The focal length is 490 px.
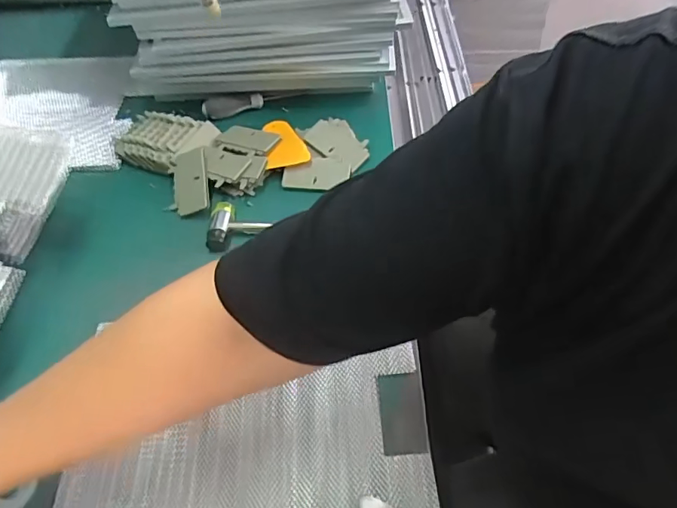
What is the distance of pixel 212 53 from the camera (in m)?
0.643

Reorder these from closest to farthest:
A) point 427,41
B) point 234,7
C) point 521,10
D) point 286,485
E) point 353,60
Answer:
point 286,485, point 234,7, point 353,60, point 427,41, point 521,10

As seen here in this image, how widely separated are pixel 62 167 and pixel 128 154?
0.135m

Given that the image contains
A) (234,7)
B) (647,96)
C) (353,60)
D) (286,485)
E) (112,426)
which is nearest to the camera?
(647,96)

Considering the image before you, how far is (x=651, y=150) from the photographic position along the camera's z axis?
195 mm

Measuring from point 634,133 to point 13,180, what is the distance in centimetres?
54.1

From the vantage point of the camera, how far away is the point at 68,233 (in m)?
0.614

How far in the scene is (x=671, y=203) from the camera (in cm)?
19.5

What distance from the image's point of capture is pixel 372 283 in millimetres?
260

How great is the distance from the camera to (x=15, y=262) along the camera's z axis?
57.8 cm

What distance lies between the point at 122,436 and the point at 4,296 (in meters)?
0.231

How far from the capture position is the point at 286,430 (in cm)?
43.5

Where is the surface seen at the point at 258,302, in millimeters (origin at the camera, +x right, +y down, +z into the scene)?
(-46, 28, 281)

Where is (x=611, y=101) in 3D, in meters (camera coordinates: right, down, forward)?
(0.113, -0.063, 0.203)

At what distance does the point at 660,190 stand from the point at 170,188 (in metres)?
0.574

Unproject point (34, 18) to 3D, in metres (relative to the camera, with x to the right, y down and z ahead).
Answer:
(-0.526, -0.407, 0.849)

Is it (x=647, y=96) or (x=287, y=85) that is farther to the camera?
(x=287, y=85)

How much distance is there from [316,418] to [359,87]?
1.532ft

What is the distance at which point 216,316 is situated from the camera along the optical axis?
0.306 m

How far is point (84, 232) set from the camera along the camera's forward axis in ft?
2.030

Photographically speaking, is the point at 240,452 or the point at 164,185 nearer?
the point at 240,452

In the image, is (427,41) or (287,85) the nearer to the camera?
(287,85)

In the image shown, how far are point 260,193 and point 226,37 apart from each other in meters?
0.205
